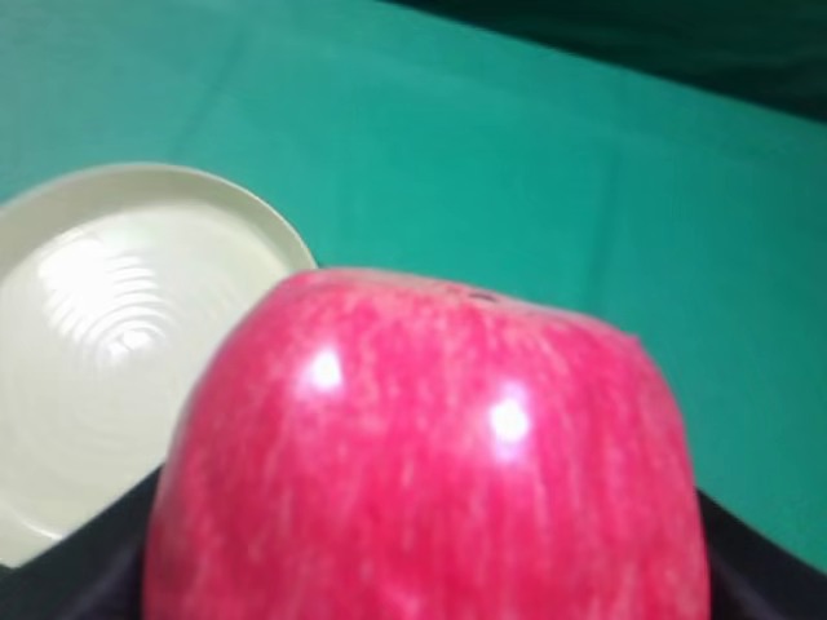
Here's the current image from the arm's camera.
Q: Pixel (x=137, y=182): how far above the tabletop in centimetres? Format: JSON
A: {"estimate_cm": 1.6}
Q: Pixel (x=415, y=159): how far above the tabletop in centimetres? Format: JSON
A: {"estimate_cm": 0.0}
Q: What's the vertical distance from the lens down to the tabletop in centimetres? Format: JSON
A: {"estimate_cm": 27.8}
